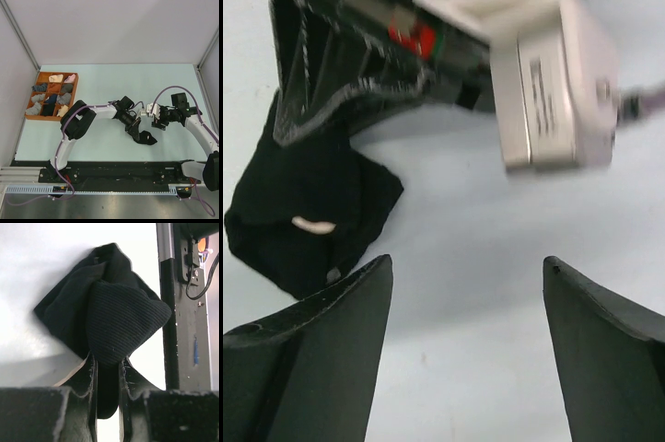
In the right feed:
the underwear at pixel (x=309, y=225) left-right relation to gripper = left
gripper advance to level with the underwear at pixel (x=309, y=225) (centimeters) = 3.8
